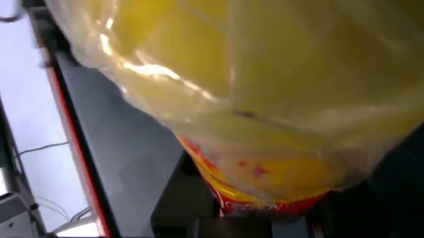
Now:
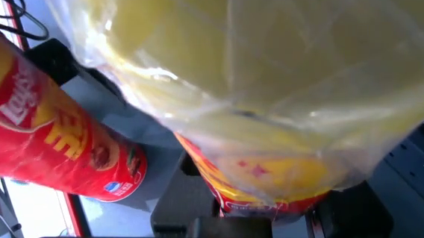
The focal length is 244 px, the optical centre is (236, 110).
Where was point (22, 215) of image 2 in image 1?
[38, 195]
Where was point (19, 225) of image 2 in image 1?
[36, 205]
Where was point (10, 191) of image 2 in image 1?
[26, 170]
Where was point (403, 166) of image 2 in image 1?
out of view
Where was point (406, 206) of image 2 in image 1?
out of view
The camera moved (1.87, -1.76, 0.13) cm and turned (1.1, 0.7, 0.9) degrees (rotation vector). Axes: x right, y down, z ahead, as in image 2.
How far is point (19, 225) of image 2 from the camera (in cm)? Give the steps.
In image 1: (36, 205)
Lens distortion: small
Corrected for the turn = (36, 205) rotated by (-1.1, -0.7, -0.9) degrees = (31, 215)
Parallax in x = 31 - 19 = 12 px
Pixels from centre = 31 - 236 = -205 px
Depth = (focal length * move right - pixels from centre * move ahead) / parallax = (244 * 1.87 - (-205) * 0.13) / 12 = (456.28 - (-26.65)) / 12 = 482.93 / 12 = 40.2 cm
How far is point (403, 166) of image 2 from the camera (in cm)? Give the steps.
In image 1: out of view, so can't triangulate
Depth ≈ 24.7 cm
